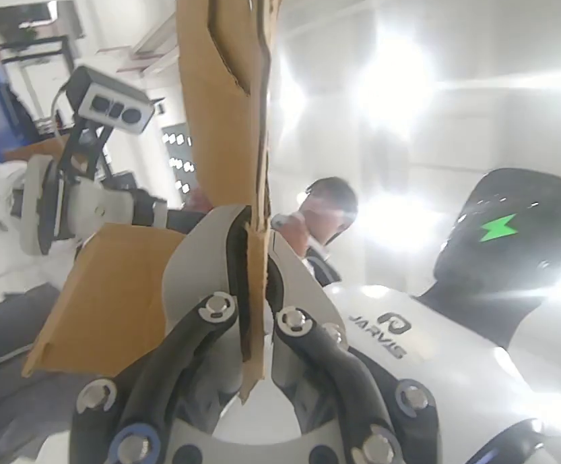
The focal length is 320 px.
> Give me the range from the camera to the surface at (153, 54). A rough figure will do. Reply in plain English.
It's roughly 7.0 meters from the lens.
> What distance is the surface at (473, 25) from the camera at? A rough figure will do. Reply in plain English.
About 4.4 meters from the camera.
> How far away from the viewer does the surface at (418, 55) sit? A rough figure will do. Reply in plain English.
Somewhere near 5.1 meters.
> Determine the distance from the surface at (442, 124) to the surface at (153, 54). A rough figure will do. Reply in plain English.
About 6.1 meters apart.
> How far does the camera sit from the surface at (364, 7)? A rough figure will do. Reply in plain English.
Around 5.5 meters.
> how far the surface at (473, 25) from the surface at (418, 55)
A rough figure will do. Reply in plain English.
They're about 0.9 meters apart.
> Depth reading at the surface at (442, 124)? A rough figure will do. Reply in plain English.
5.1 meters.
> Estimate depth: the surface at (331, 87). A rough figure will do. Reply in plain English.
6.1 meters.
